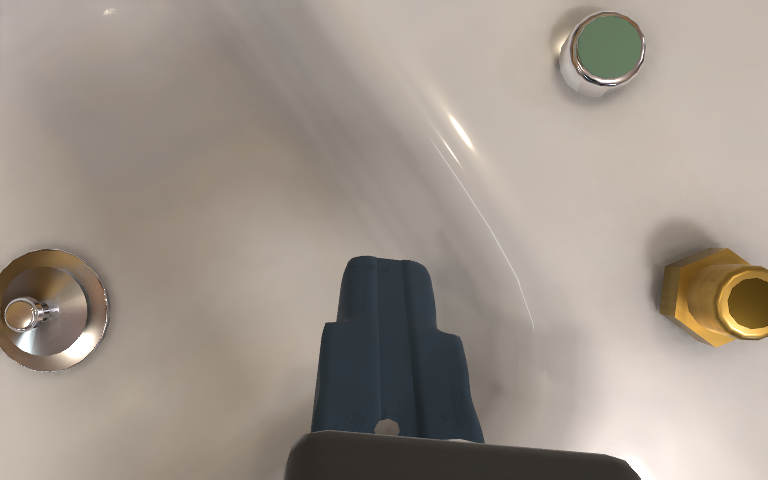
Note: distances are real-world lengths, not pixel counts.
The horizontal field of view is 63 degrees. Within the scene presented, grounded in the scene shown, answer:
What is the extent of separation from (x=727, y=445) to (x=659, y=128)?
0.338 ft

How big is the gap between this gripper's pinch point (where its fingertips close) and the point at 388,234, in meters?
0.12

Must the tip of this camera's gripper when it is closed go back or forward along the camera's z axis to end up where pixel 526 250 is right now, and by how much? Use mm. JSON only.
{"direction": "forward", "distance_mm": 47}

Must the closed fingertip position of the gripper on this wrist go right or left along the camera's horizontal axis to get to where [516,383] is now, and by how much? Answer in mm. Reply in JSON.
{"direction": "right", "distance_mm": 46}

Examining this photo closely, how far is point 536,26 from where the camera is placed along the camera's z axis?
0.20 metres

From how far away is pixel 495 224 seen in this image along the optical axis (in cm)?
20.6

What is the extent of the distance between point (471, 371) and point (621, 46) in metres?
0.13

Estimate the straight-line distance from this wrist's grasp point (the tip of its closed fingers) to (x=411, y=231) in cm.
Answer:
10.9

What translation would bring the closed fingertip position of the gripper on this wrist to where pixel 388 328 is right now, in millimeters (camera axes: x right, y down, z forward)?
(2, 1, -33)

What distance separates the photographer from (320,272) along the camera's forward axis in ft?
0.99

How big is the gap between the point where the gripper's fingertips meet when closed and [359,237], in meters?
0.14

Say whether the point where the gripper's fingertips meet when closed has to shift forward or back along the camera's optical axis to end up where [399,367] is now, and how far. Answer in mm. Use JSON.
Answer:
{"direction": "back", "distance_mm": 43}

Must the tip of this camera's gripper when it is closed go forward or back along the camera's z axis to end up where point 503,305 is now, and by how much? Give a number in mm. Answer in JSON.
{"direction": "forward", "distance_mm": 57}

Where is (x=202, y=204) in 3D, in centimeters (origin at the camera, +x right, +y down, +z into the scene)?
(-8.9, -1.7, 30.7)

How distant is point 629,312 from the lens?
0.20m

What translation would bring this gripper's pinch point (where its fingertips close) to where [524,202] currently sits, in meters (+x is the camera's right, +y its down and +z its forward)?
(0.046, -0.029, 0.046)

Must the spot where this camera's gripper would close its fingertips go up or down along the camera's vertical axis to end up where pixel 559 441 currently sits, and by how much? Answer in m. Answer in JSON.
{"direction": "down", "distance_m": 0.049}

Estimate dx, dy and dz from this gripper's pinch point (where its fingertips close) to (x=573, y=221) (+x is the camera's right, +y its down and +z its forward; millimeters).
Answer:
(62, -22, 45)

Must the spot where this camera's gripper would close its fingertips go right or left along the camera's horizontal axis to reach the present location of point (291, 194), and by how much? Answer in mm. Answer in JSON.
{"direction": "left", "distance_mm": 43}

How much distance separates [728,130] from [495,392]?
0.12 metres
